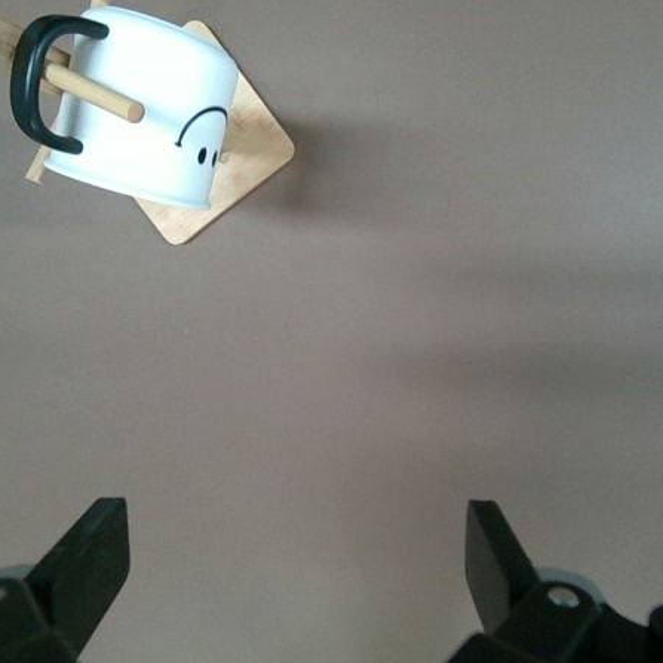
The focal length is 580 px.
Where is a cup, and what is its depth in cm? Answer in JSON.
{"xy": [162, 157], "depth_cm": 29.1}
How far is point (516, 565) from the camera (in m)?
0.117
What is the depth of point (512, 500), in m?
0.614
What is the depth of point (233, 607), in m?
0.656
